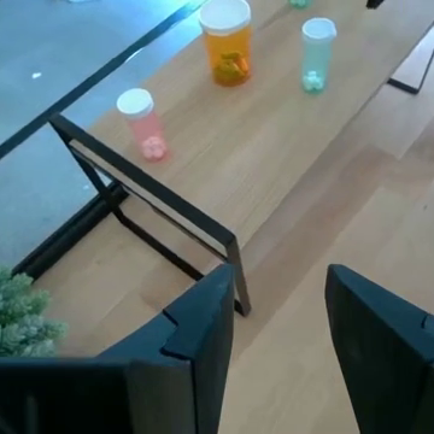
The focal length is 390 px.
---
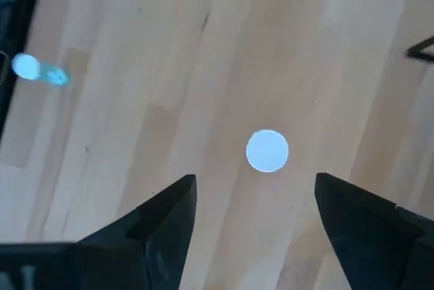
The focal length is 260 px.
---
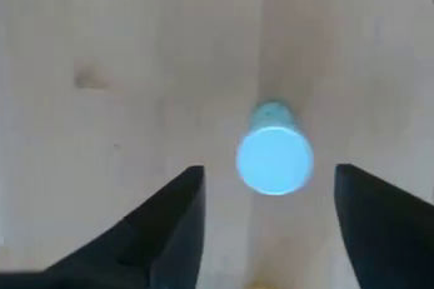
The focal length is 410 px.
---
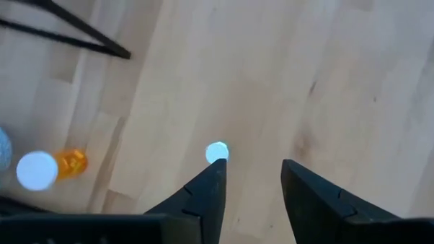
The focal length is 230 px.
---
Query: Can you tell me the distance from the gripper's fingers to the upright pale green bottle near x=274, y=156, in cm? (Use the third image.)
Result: 3.8
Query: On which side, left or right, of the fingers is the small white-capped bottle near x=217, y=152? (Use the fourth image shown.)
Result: left
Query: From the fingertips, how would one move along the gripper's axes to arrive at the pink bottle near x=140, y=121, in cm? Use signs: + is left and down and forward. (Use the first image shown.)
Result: [8.8, -2.6, 20.7]
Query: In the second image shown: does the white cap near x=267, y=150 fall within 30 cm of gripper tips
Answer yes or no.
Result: yes
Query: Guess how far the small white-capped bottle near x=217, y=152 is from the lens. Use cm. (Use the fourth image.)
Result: 27.4
